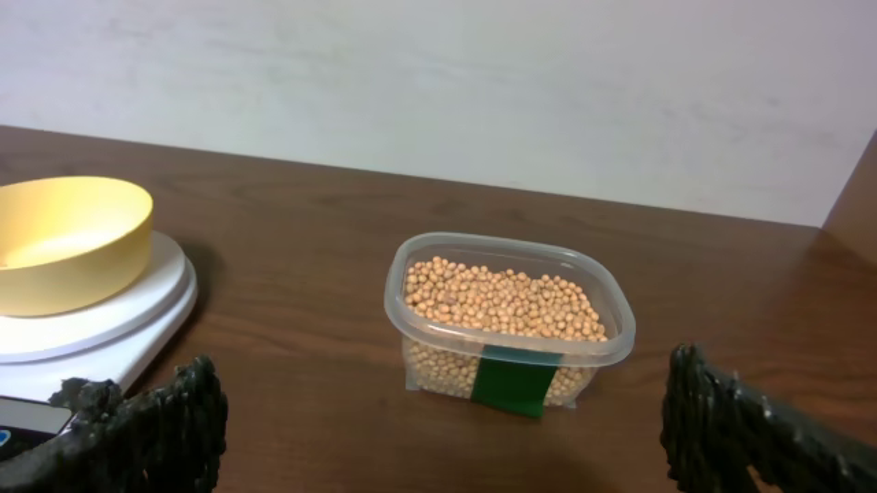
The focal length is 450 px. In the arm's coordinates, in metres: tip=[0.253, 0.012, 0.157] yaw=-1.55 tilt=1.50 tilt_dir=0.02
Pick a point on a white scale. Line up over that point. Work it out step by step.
White scale: pixel (96, 343)
Where the gripper would land: below the image
Offset right in the image ≈ -0.195 m
Offset up in the image ≈ 0.136 m
Image right, in the arm's axes = (cos(yaw), sin(yaw)) = (cos(-1.55), sin(-1.55)) = (0.021, -1.000)
Image up, in the arm's axes = (-sin(yaw), cos(yaw)) = (1.000, 0.021)
Move = offset right × image right + offset up × image up = -0.195 × (0.021, -1.000) + 0.136 × (1.000, 0.021) = (0.132, 0.198) m
Goal = tip + move = (0.253, 0.012) + (0.132, 0.198) = (0.385, 0.210) m
Distance to move = √(0.132² + 0.198²) = 0.238 m
Lined up already (within 0.02 m)? 0.238 ≥ 0.02, so no
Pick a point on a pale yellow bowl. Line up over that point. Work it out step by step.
Pale yellow bowl: pixel (74, 218)
Where the gripper would land: below the image
Offset right in the image ≈ -0.259 m
Offset up in the image ≈ 0.222 m
Image right, in the arm's axes = (cos(yaw), sin(yaw)) = (cos(-1.55), sin(-1.55)) = (0.021, -1.000)
Image up, in the arm's axes = (-sin(yaw), cos(yaw)) = (1.000, 0.021)
Move = offset right × image right + offset up × image up = -0.259 × (0.021, -1.000) + 0.222 × (1.000, 0.021) = (0.217, 0.264) m
Goal = tip + move = (0.253, 0.012) + (0.217, 0.264) = (0.470, 0.276) m
Distance to move = √(0.217² + 0.264²) = 0.342 m
Lined up already (within 0.02 m)? 0.342 ≥ 0.02, so no
